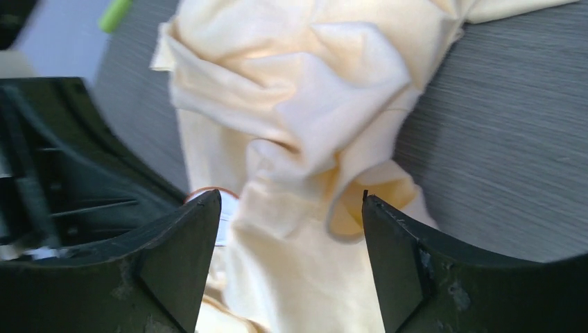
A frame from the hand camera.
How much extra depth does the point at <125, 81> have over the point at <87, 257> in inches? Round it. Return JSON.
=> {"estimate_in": 16}
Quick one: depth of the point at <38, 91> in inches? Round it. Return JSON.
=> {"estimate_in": 6}
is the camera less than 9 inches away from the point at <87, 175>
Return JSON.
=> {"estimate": true}
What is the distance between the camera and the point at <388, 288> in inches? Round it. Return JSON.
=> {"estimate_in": 4}
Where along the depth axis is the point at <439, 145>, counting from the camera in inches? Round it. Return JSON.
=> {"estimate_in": 9}
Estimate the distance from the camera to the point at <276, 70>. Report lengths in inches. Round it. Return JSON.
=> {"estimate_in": 10}
